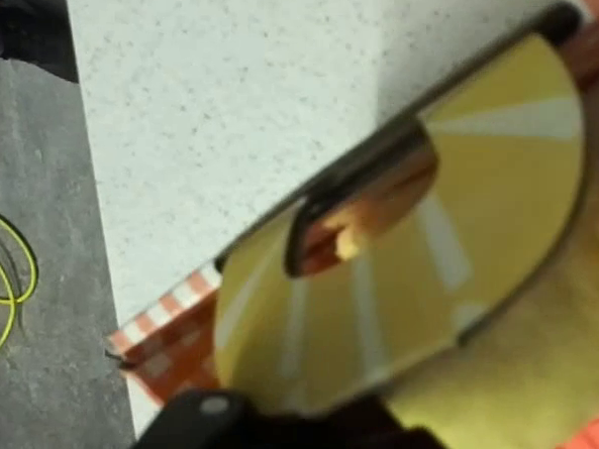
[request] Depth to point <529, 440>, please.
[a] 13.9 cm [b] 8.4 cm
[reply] a
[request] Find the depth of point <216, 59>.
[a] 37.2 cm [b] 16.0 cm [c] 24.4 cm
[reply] c
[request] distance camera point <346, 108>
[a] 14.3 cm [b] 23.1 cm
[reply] b
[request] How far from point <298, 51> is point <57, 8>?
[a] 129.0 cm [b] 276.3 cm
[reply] a
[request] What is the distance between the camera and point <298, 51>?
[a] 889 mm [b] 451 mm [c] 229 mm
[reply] c
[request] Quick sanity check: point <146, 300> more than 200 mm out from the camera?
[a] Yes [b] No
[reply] a
